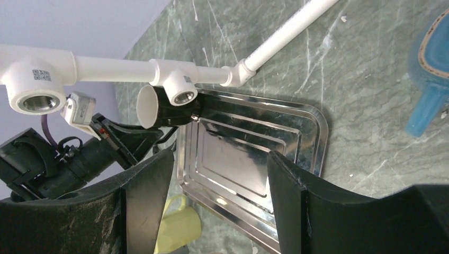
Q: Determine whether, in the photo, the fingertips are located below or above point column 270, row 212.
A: Above.
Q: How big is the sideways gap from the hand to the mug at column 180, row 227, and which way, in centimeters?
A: Left: 10.2 cm.
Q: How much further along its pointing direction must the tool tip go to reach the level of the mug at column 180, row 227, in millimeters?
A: 72 mm.
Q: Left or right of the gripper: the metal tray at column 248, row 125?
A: Right.
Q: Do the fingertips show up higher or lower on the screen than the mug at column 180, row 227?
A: Higher.
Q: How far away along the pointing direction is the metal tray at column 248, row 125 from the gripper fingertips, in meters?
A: 0.185 m.
